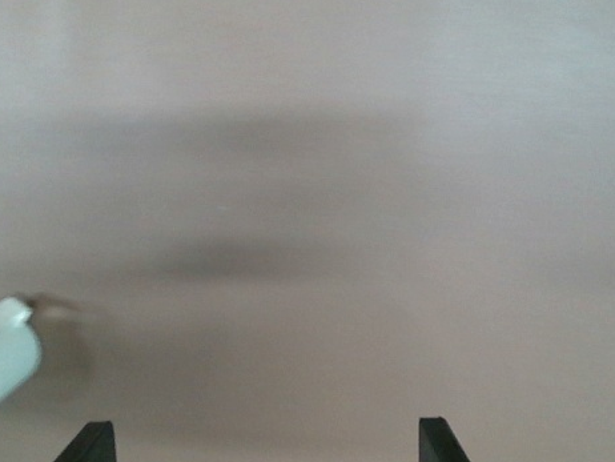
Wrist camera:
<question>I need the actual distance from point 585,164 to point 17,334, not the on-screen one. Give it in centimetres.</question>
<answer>Around 48.7 cm.</answer>
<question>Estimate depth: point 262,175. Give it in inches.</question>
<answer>Around 16.0 in.</answer>
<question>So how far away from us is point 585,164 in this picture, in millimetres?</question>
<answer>Around 368 mm.</answer>
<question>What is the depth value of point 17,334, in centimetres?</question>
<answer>Around 45.6 cm.</answer>
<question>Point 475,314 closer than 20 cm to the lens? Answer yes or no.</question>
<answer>No.</answer>
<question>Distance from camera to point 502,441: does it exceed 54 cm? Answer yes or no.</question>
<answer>No.</answer>
